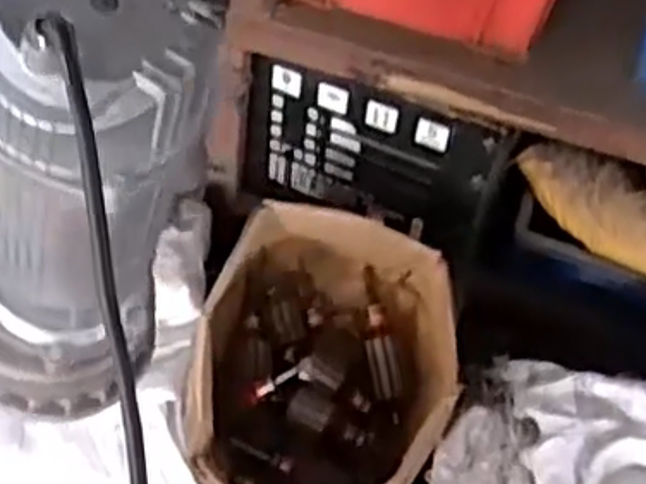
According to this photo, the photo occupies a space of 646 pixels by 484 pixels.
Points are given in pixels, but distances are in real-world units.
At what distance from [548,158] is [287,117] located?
33.7cm

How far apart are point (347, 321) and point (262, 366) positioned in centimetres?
13.2

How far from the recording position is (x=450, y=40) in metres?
1.20

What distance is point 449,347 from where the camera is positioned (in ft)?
4.09

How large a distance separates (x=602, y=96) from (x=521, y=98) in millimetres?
84

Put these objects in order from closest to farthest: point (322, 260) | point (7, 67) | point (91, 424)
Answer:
point (7, 67)
point (91, 424)
point (322, 260)

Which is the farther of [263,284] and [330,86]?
[263,284]

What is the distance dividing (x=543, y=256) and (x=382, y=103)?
1.015 ft

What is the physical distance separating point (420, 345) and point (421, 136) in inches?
10.92

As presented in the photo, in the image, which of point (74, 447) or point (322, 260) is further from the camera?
point (322, 260)

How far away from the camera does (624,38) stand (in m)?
1.18

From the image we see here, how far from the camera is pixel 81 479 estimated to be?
4.242 ft

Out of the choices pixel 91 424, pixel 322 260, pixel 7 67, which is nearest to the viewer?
pixel 7 67

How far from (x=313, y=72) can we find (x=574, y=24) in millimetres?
304

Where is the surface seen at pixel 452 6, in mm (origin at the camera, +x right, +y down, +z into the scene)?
(138, -256, 1159)

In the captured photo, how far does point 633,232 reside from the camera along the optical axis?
131.2 cm

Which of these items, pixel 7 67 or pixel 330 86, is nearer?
pixel 7 67

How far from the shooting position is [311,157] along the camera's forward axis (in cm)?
141.8

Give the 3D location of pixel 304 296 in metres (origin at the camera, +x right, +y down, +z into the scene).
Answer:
(-0.025, 0.074, 1.423)

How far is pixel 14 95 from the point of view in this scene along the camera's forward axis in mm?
482

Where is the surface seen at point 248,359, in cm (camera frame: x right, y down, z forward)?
(-9.8, 15.4, 135.2)

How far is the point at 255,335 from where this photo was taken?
1.38 m

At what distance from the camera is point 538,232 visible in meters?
1.39
